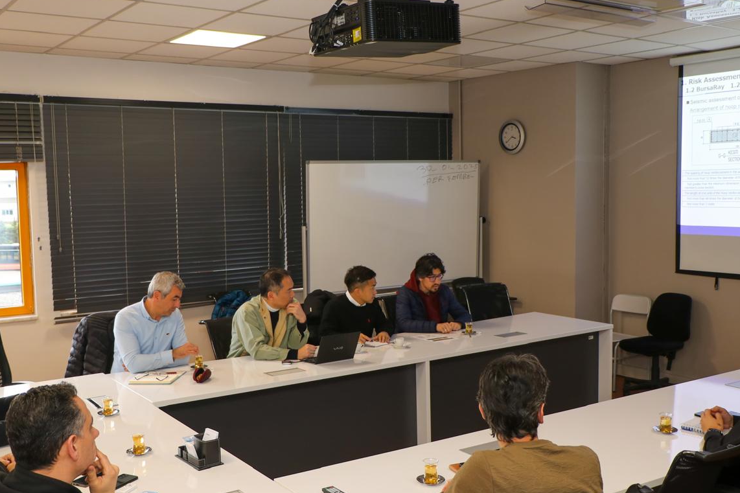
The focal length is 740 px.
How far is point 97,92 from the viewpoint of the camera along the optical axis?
18.8 ft

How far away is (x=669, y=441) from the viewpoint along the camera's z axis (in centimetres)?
300

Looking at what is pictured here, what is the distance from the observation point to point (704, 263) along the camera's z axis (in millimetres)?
6212

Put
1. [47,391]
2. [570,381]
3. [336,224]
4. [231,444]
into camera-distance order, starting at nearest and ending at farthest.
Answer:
[47,391], [231,444], [570,381], [336,224]

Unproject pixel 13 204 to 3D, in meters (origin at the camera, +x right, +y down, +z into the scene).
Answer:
(-2.74, -0.32, 5.59)

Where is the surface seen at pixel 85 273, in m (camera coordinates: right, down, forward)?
(-2.22, 0.21, 5.70)

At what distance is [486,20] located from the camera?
4.72 metres

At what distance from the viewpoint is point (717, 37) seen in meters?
5.41

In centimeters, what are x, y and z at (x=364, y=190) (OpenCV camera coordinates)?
(-5, -51, 672)

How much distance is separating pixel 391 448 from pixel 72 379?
6.05 feet

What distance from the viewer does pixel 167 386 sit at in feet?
12.1

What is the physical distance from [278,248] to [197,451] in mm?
4021

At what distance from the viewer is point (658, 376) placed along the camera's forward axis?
624cm

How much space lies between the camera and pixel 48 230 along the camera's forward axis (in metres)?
5.54

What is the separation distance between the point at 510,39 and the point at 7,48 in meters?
3.61

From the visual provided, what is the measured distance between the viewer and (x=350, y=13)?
3.42 metres

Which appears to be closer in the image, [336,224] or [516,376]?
[516,376]

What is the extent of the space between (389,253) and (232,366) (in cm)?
302

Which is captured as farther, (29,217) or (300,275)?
(300,275)

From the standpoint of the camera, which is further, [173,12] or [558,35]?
[558,35]

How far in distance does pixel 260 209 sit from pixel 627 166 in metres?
3.31

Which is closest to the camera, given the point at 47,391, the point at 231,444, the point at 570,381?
the point at 47,391

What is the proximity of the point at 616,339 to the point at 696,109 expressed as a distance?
6.82ft
